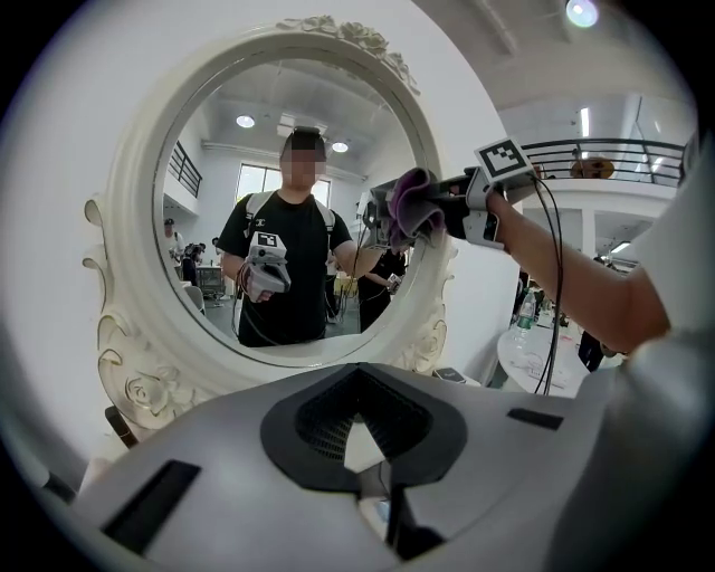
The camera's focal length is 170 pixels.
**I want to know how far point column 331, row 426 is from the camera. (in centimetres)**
7.5

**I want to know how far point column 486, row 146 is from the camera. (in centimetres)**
16.2

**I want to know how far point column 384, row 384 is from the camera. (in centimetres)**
7.8

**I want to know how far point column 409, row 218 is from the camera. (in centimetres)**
26.3

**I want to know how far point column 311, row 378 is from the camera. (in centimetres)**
8.3

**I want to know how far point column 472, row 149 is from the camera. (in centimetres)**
35.3

